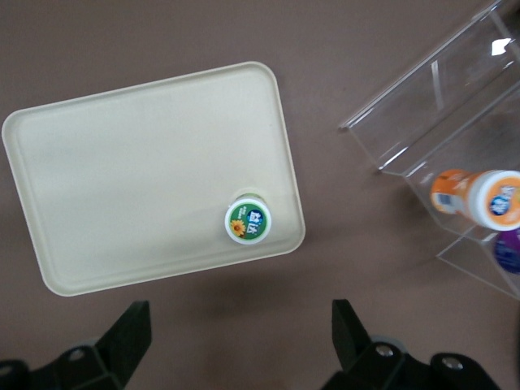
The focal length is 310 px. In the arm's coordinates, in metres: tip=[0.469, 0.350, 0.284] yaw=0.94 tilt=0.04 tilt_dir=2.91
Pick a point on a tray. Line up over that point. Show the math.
Tray: at (138, 162)
Where the gripper would land: (258, 225)
Offset right in the picture ≈ -0.170 m
Offset up in the picture ≈ 0.077 m
Picture right, in the arm's axes = (cos(yaw), sin(yaw)) = (cos(0.94), sin(0.94)) = (0.590, 0.808)
Picture up, in the arm's axes = (-sin(yaw), cos(yaw)) = (-0.808, 0.590)
Move = offset right × picture right + offset up × picture up = -0.170 × (0.590, 0.808) + 0.077 × (-0.808, 0.590) = (-0.163, -0.092) m
New position = tip + move = (0.469, 0.350) + (-0.163, -0.092) = (0.306, 0.258) m
Distance to move = √((-0.163)² + (-0.092)²) = 0.187 m
Lined up before the move (within 0.02 m)? 0.187 ≥ 0.02, so no
